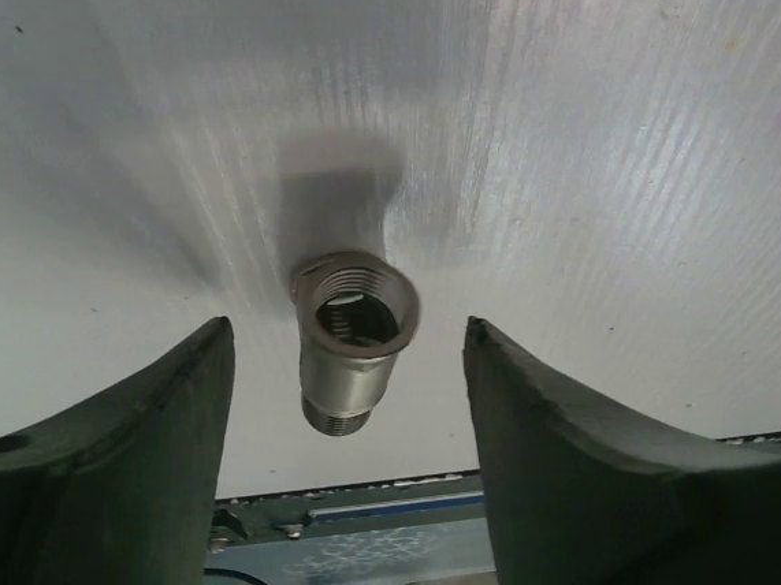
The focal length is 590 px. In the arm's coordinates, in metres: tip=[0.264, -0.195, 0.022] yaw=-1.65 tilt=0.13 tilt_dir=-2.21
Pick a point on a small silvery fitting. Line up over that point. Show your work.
Small silvery fitting: pixel (354, 297)
Spot straight below the gripper: (349, 329)
Error right in the image: about 0.002 m
Error up in the image: about 0.013 m
Image right, in the arm's axes = (cos(yaw), sin(yaw)) = (cos(-1.65), sin(-1.65)) = (-0.079, -0.997)
Image up, in the arm's axes = (-sin(yaw), cos(yaw)) = (0.997, -0.079)
Move = error right * image right + error up * image up = 0.002 * (-0.079, -0.997) + 0.013 * (0.997, -0.079) = (0.013, -0.003) m
New position = tip + move = (0.264, -0.195) + (0.013, -0.003) = (0.277, -0.198) m
Length of the move = sqrt(0.013^2 + (-0.003)^2) = 0.013 m
Lined up to begin with (within 0.02 m)? 0.013 < 0.02, so yes
